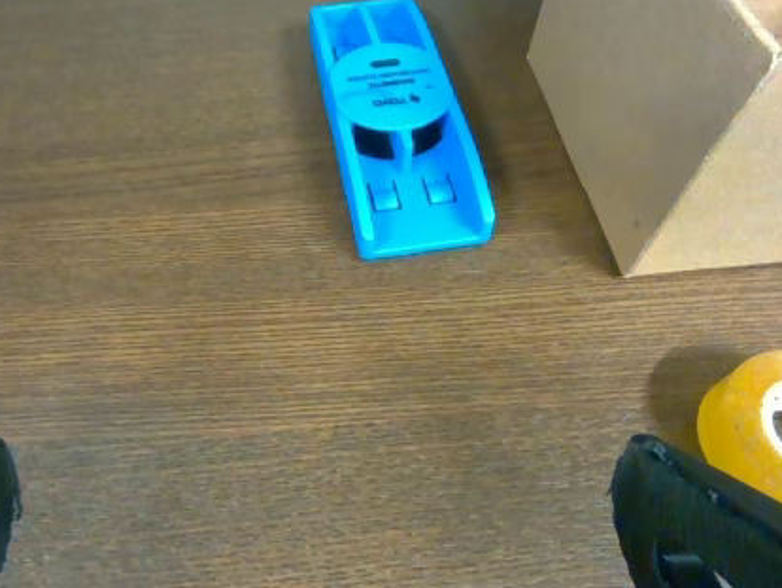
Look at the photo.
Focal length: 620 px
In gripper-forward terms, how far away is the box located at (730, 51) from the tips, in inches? ~4.0 inches
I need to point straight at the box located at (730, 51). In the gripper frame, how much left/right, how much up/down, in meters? right by 0.111 meters, up by 0.048 meters
